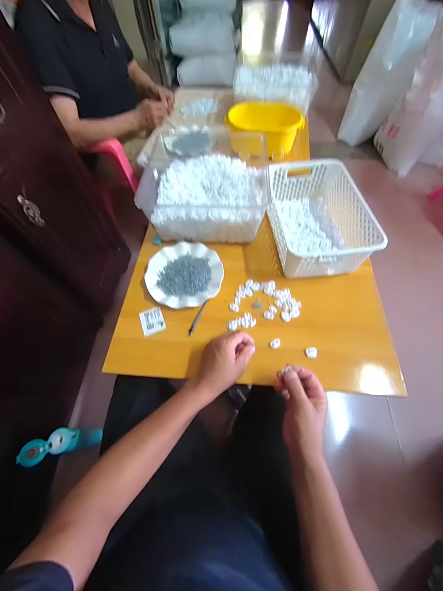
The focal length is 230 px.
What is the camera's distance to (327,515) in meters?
0.32

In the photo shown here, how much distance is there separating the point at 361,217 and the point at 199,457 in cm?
64.5

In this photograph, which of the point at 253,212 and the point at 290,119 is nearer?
the point at 253,212

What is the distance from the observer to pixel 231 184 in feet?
2.06

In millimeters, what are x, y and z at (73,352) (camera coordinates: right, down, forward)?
(-592, 227, 940)

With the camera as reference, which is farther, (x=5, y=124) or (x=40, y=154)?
(x=40, y=154)

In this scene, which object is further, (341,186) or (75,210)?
(75,210)

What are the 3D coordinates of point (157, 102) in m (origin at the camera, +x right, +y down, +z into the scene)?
(-0.243, -0.729, 0.887)

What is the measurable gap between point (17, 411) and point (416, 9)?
2.60 m

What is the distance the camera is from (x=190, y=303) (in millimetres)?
525

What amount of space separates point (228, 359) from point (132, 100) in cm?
124.0

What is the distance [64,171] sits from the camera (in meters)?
0.74

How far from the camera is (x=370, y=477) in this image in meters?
0.85

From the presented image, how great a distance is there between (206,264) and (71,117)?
78.7 centimetres

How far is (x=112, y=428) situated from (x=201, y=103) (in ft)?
3.92

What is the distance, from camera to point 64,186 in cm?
74.6

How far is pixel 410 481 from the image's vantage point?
0.79m

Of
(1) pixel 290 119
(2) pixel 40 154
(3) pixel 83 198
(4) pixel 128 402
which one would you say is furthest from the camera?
(3) pixel 83 198

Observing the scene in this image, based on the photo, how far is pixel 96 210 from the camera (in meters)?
0.93

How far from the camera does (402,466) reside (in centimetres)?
80.3

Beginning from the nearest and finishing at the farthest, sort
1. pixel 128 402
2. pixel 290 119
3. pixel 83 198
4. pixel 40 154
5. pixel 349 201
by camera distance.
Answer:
pixel 128 402 < pixel 349 201 < pixel 40 154 < pixel 290 119 < pixel 83 198

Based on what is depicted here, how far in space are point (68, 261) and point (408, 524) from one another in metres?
1.42

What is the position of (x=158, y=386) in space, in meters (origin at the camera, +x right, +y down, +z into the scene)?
(-0.153, 0.222, 0.573)
